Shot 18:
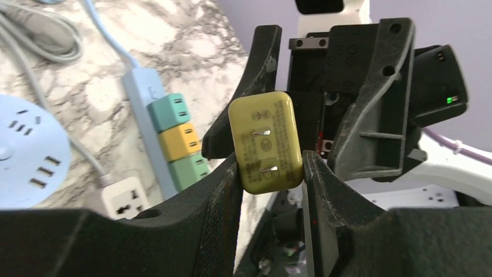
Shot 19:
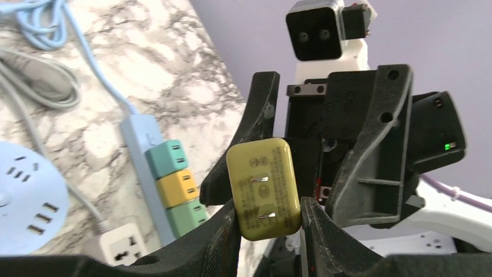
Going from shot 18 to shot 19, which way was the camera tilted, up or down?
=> up
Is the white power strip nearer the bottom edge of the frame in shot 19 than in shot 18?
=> yes
